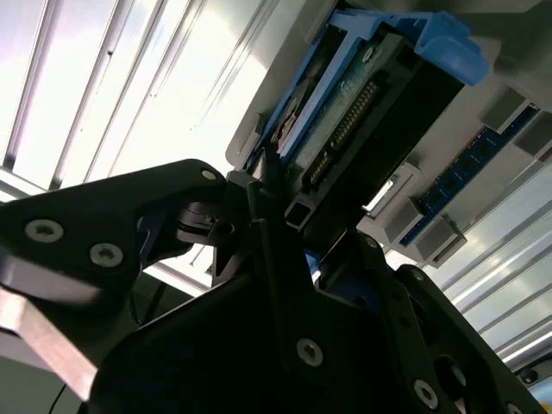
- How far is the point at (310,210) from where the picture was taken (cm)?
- 11.8 centimetres.
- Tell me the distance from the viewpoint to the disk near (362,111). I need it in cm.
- 10.6 centimetres.
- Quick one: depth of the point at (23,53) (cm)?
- 24.6 centimetres.
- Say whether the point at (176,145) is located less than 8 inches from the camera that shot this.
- No.
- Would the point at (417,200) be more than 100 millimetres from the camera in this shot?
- Yes.
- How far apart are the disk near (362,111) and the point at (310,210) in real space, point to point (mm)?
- 36 millimetres.
